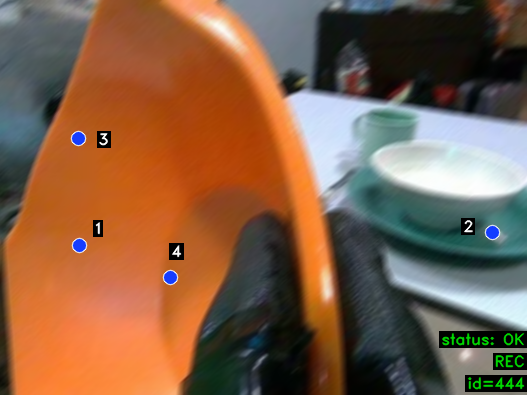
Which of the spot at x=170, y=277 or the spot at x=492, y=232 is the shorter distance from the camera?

the spot at x=170, y=277

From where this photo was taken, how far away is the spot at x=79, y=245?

183 millimetres

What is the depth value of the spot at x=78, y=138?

166 millimetres

